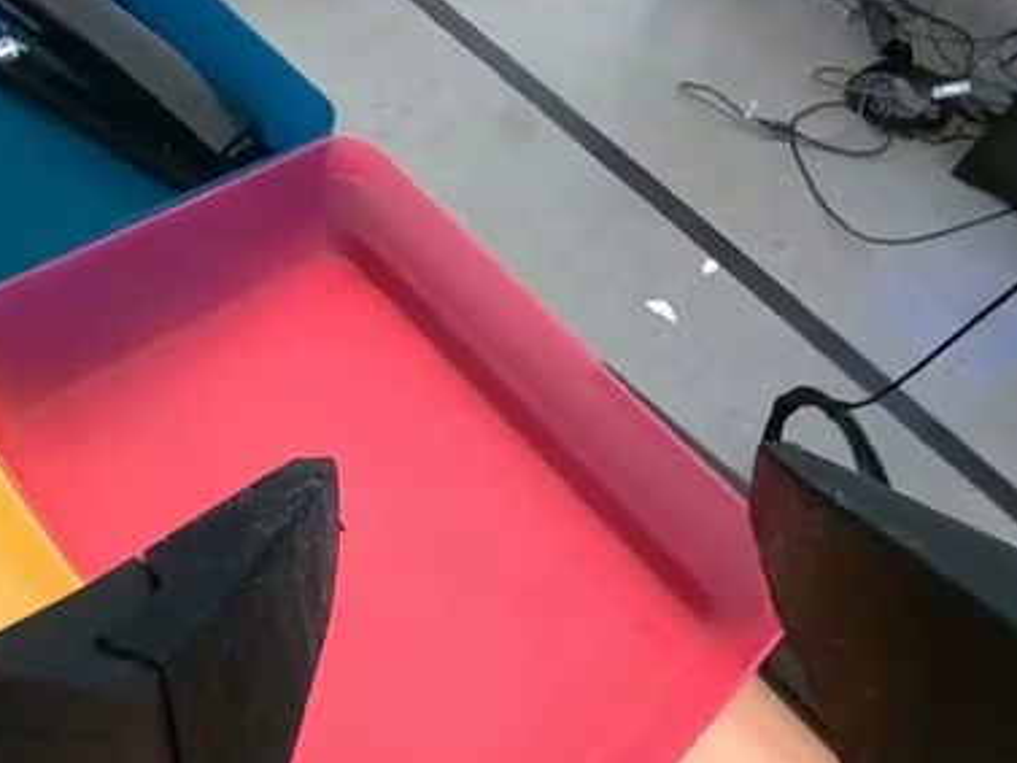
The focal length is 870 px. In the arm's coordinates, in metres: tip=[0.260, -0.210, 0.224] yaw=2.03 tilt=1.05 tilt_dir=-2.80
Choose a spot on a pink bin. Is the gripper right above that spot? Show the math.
Pink bin: at (403, 408)
Spot straight below the gripper: below the image
Error right in the image ≈ 0.010 m
Error up in the image ≈ 0.155 m
Image right, in the arm's axes = (cos(yaw), sin(yaw)) = (cos(2.03), sin(2.03)) = (-0.443, 0.896)
Image up, in the arm's axes = (-sin(yaw), cos(yaw)) = (-0.896, -0.443)
Move = error right × image right + error up × image up = 0.010 × (-0.443, 0.896) + 0.155 × (-0.896, -0.443) = (-0.143, -0.060) m
Goal = tip + move = (0.260, -0.210) + (-0.143, -0.060) = (0.117, -0.270) m
Distance to move = √((-0.143)² + (-0.060)²) = 0.155 m
Lined up (within 0.02 m)? 0.155 ≥ 0.02, so no
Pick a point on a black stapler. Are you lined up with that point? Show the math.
Black stapler: at (106, 52)
Spot straight below the gripper: below the image
Error right in the image ≈ -0.137 m
Error up in the image ≈ 0.281 m
Image right, in the arm's axes = (cos(yaw), sin(yaw)) = (cos(2.03), sin(2.03)) = (-0.443, 0.896)
Image up, in the arm's axes = (-sin(yaw), cos(yaw)) = (-0.896, -0.443)
Move = error right × image right + error up × image up = -0.137 × (-0.443, 0.896) + 0.281 × (-0.896, -0.443) = (-0.191, -0.247) m
Goal = tip + move = (0.260, -0.210) + (-0.191, -0.247) = (0.069, -0.457) m
Distance to move = √((-0.191)² + (-0.247)²) = 0.312 m
Lined up (within 0.02 m)? 0.312 ≥ 0.02, so no
